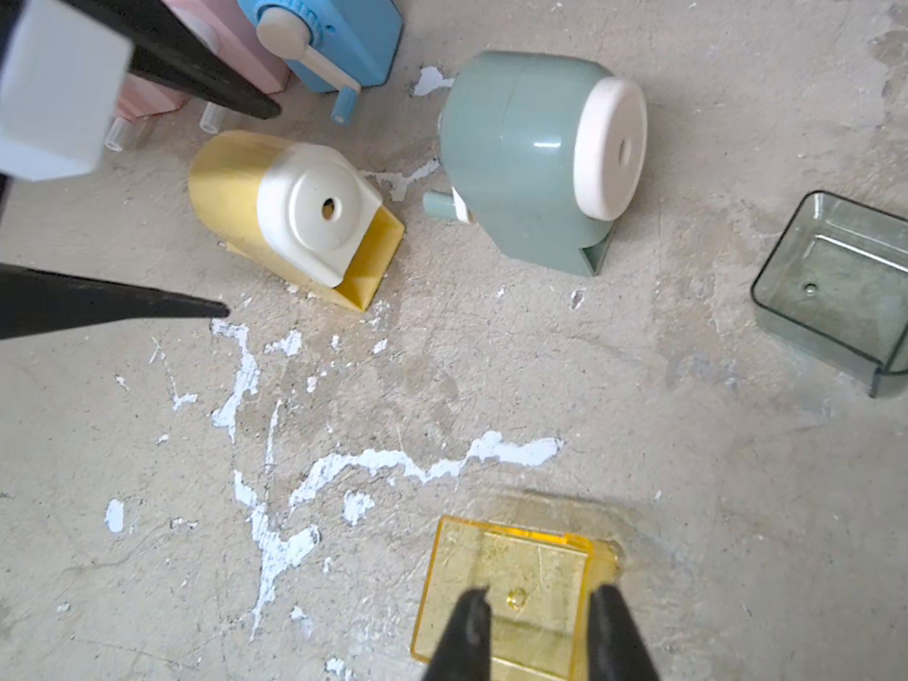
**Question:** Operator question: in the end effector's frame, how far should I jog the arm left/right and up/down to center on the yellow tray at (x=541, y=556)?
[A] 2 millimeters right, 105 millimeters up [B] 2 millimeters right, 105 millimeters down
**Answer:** [B]

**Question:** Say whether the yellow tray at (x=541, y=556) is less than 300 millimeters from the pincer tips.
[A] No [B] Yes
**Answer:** [B]

